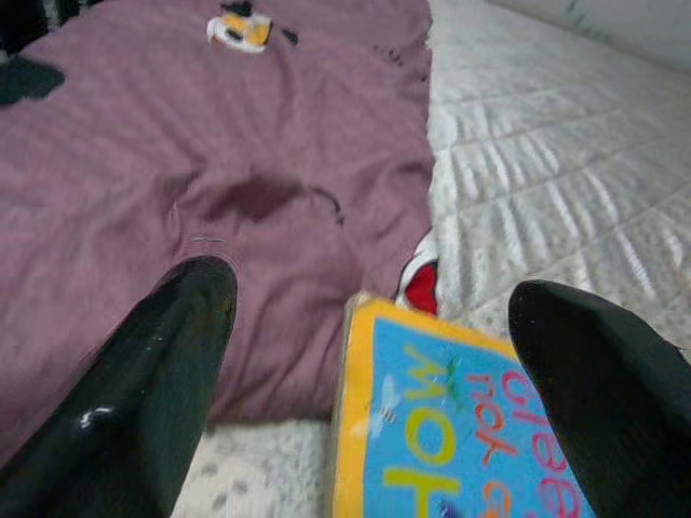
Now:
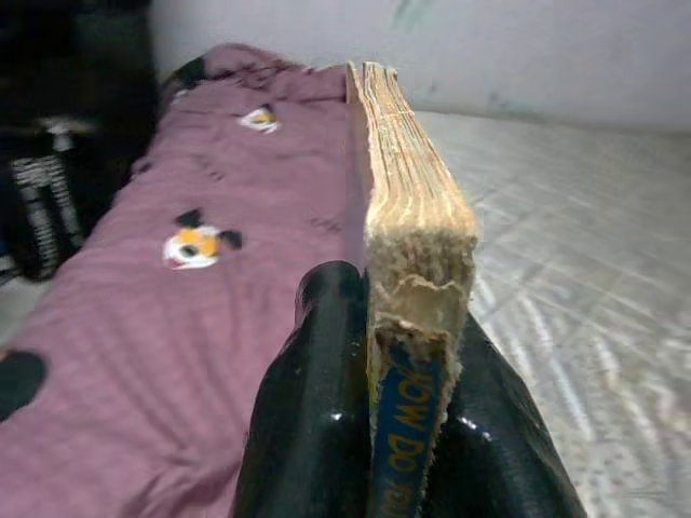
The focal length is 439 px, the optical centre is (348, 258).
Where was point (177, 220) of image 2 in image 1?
[224, 6]
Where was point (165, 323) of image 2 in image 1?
[206, 78]
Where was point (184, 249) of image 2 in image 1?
[229, 32]
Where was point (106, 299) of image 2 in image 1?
[139, 43]
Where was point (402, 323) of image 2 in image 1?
moved
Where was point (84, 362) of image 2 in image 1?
[109, 84]
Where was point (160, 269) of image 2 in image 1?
[200, 41]
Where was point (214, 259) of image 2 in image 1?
[262, 48]
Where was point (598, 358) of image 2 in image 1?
[667, 240]
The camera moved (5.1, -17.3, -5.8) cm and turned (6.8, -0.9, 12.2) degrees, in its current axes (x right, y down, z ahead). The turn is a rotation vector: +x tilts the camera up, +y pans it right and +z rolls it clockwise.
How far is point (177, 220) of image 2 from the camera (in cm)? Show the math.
In image 1: (224, 6)
Lens distortion: small
Without the rotation = (224, 6) rotated by (-6.8, 0.9, -12.2) degrees = (196, 100)
Shift in y = 100 - 220 = -120 px
Pixels from centre = 100 - 258 = -158 px
Depth = (focal length * move down - pixels from centre * move ahead) / shift = (439 * (-17.3) - (-158) * (-5.8)) / (-120) = (-7594.7 - 916.4) / (-120) = -8511.1 / (-120) = 70.9 cm
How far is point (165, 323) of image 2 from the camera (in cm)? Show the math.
In image 1: (206, 78)
Lens distortion: small
Without the rotation = (206, 78) rotated by (-6.8, 0.9, -12.2) degrees = (191, 168)
Shift in y = 168 - 323 = -155 px
Pixels from centre = 168 - 258 = -90 px
Depth = (focal length * move down - pixels from centre * move ahead) / shift = (439 * (-17.3) - (-90) * (-5.8)) / (-155) = (-7594.7 - 522) / (-155) = -8116.7 / (-155) = 52.4 cm
